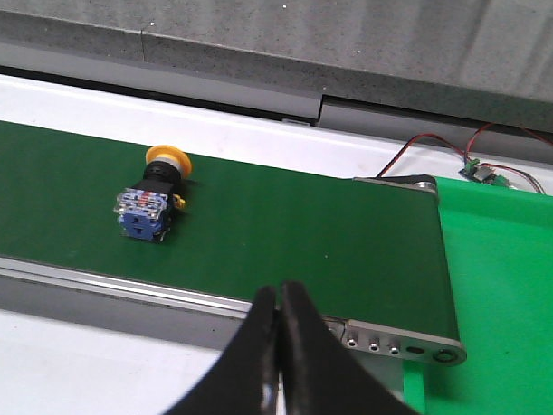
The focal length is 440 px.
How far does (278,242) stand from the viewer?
0.346 m

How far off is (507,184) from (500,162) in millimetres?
60

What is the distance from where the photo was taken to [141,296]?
31.1 cm

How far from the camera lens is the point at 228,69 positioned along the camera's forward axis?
20.97 inches

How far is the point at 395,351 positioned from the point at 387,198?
0.461 feet

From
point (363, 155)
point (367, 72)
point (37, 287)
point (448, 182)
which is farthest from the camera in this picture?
point (363, 155)

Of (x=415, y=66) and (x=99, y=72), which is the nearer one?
(x=415, y=66)

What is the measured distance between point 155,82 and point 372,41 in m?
0.285

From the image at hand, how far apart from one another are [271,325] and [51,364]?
0.301m

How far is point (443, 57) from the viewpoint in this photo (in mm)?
555

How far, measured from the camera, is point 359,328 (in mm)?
297

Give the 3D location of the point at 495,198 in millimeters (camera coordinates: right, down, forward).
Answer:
(228, -10, 469)

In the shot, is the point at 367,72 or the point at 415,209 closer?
the point at 415,209

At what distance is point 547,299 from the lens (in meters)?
0.409

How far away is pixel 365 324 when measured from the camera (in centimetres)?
29.8

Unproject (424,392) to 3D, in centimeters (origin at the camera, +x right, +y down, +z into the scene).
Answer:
(10.1, 12.7, 31.2)

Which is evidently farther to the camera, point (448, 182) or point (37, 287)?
point (448, 182)

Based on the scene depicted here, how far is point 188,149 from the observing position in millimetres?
523

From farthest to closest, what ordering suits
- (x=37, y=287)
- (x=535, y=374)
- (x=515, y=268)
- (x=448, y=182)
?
1. (x=448, y=182)
2. (x=515, y=268)
3. (x=535, y=374)
4. (x=37, y=287)

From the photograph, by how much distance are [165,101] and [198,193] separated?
268 millimetres

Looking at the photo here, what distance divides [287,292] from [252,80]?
0.468m

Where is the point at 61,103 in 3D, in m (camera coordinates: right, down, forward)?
(-0.272, -0.132, 0.564)

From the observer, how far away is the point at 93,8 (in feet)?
1.827
